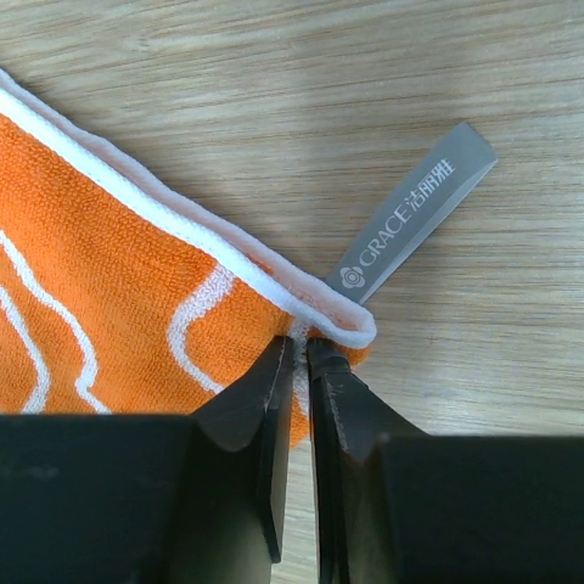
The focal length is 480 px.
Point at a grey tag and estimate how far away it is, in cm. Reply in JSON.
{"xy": [461, 158], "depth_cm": 11.0}
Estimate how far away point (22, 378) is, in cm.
18.3
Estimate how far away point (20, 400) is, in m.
0.188
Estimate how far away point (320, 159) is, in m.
0.122
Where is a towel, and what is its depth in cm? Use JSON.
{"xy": [80, 288], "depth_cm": 15.2}
